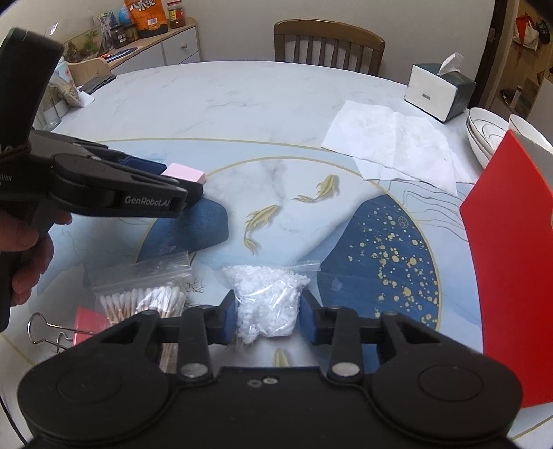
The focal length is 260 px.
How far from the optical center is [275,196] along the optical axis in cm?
22.6

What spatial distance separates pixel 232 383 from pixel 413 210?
0.743ft

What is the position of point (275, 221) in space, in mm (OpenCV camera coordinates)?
(3, -12, 209)

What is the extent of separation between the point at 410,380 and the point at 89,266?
237 mm

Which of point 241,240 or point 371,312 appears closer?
point 371,312

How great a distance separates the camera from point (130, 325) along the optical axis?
0.077 meters

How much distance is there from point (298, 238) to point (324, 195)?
0.171 ft

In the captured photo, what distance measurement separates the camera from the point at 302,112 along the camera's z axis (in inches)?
12.29

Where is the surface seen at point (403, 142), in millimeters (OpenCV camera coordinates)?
(163, -115, 274)

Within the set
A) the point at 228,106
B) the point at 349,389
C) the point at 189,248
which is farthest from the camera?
the point at 228,106

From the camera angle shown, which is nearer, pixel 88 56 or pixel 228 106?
pixel 228 106

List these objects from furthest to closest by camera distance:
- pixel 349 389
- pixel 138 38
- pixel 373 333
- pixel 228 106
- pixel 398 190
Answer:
pixel 138 38
pixel 228 106
pixel 398 190
pixel 373 333
pixel 349 389

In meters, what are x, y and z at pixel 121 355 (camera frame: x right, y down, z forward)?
(-0.041, 0.032, 0.055)

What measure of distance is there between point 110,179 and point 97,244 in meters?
0.132

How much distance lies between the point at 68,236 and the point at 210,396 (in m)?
0.250

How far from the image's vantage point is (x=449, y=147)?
0.922ft

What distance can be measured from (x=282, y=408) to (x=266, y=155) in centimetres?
24.4

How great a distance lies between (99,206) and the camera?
0.103 meters

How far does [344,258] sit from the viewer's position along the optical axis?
7.46 inches

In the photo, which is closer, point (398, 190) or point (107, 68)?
point (398, 190)

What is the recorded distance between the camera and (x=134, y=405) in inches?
1.58

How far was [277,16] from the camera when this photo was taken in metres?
0.766

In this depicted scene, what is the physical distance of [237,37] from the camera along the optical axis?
87.5 centimetres
